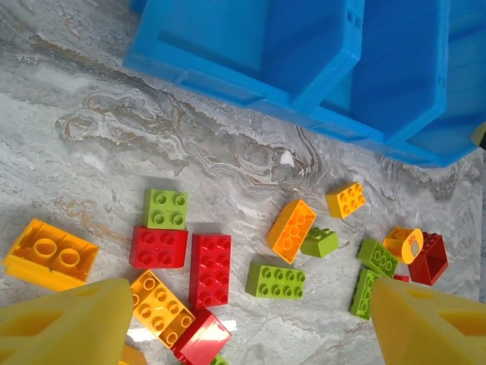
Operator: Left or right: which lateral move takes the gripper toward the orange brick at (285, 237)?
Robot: Right
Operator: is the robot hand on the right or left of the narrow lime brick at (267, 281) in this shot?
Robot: Left
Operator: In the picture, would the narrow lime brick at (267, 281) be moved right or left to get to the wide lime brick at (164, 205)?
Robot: Left
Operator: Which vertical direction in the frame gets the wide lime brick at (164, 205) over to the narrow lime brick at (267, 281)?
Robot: Down
